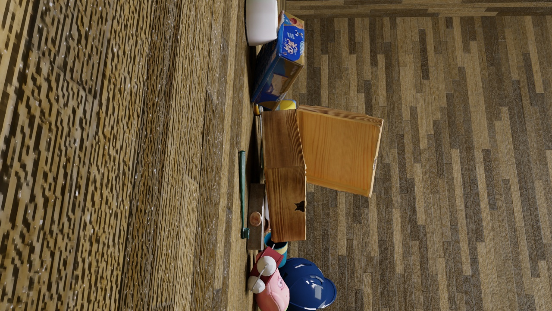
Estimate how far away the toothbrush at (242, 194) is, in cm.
80.3
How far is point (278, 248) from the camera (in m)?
1.363
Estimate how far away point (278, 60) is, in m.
0.950
